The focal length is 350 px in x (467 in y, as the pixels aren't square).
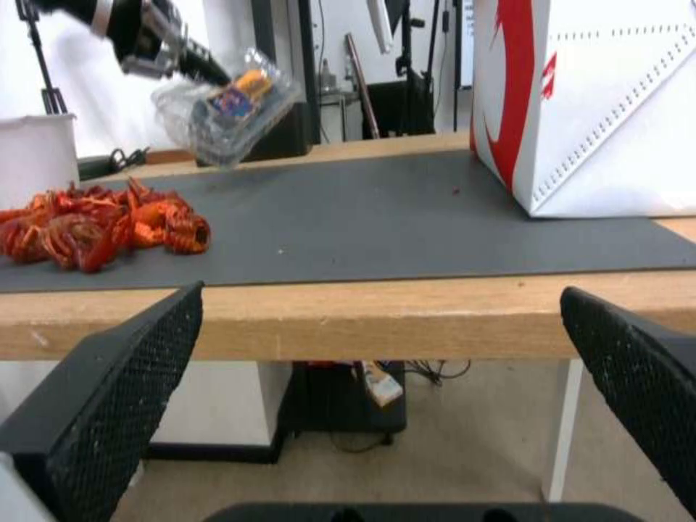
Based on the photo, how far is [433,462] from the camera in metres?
1.167

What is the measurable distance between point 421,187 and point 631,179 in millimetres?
181

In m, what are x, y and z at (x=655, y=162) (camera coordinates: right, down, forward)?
(0.204, -0.051, 0.233)

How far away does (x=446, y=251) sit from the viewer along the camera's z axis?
0.232 meters

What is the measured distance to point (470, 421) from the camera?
50.61 inches

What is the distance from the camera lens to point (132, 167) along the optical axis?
809 mm

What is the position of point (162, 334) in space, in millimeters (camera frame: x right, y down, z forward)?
(-45, 13, 85)

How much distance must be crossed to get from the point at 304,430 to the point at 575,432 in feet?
3.062

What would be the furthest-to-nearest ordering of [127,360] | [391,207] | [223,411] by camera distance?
[223,411]
[391,207]
[127,360]

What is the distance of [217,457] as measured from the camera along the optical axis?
1226mm

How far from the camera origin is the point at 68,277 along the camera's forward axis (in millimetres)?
271

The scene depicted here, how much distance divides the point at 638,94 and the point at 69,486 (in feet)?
1.006

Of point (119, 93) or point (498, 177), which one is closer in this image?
point (498, 177)

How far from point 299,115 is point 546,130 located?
513 millimetres

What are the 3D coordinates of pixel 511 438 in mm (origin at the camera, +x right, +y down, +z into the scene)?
(561, 451, 1215)

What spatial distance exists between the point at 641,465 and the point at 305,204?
1.303 meters

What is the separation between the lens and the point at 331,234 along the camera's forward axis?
0.936ft

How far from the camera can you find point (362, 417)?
123.3 centimetres

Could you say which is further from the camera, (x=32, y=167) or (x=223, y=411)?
(x=223, y=411)

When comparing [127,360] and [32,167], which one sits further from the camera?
[32,167]

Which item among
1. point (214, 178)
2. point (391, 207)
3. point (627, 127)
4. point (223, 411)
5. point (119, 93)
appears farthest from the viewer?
point (223, 411)

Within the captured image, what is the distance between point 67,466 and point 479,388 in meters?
1.506

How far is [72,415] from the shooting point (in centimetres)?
6.1
